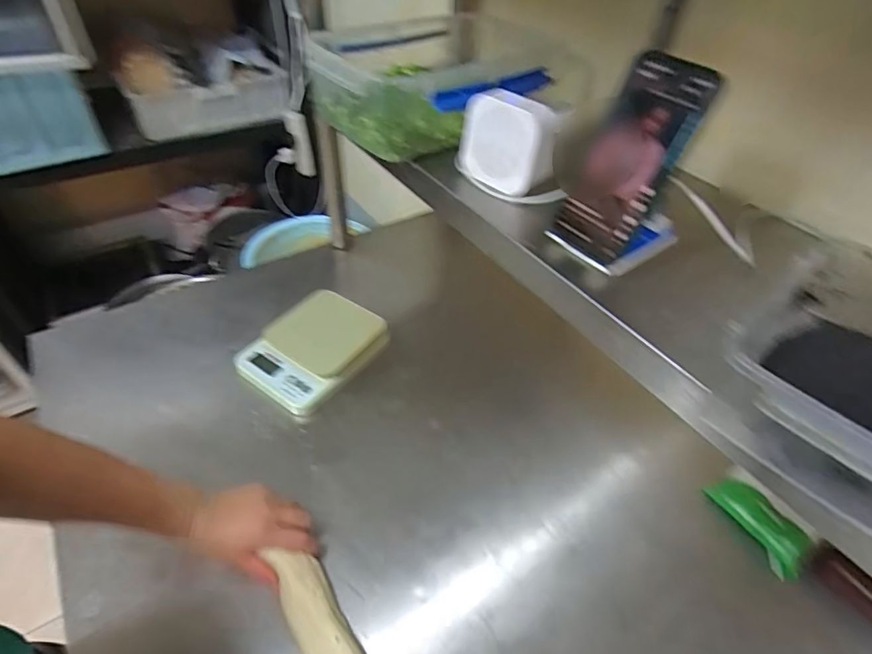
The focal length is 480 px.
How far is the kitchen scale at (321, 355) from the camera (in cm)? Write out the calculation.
Opposite edges: (263, 393), (360, 305)
True size: about 19.9 cm
Size in pixels = sqrt((360 - 263)^2 + (393 - 305)^2) = 131 px
Distance = focal length * true size / size in pixels = 480 * 19.9 / 131 = 72.9 cm
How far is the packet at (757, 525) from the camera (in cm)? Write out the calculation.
Opposite edges: (713, 484), (797, 578)
True size: about 15.0 cm
Size in pixels = sqrt((797 - 713)^2 + (578 - 484)^2) = 126 px
Distance = focal length * true size / size in pixels = 480 * 15.0 / 126 = 57.1 cm
